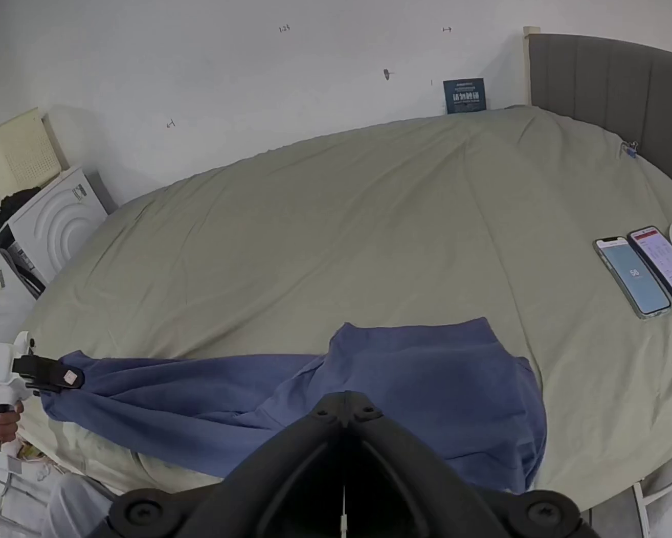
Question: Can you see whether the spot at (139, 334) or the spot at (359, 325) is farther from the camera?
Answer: spot at (139, 334)

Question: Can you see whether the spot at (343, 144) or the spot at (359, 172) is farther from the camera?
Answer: spot at (343, 144)

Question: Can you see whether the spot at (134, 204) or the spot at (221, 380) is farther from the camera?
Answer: spot at (134, 204)

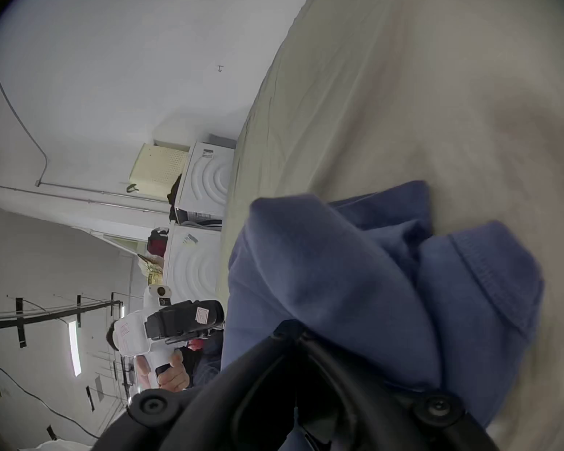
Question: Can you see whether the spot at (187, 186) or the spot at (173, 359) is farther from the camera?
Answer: spot at (187, 186)

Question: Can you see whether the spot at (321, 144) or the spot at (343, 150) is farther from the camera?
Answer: spot at (321, 144)

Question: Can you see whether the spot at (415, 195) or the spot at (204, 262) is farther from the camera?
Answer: spot at (204, 262)

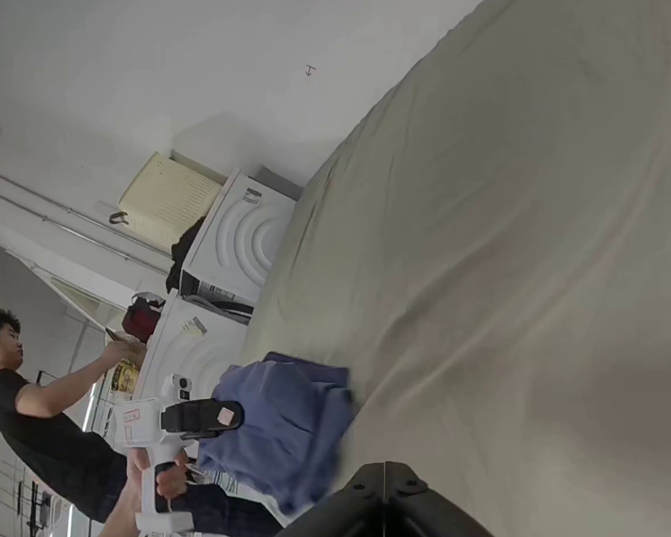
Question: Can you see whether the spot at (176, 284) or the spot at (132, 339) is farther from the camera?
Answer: spot at (176, 284)

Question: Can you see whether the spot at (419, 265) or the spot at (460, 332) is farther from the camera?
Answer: spot at (419, 265)

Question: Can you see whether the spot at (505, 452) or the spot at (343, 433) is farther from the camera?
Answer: spot at (343, 433)

